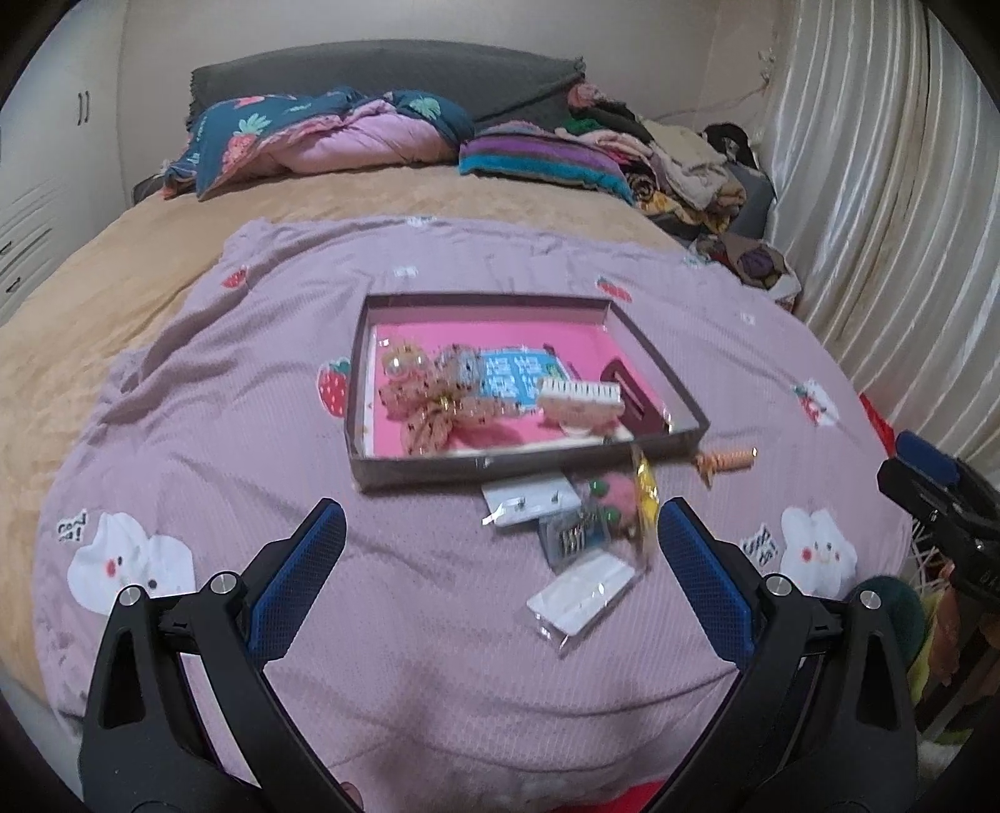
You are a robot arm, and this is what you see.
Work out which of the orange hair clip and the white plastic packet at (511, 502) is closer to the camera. The white plastic packet
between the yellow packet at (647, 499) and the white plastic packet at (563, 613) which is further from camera The yellow packet
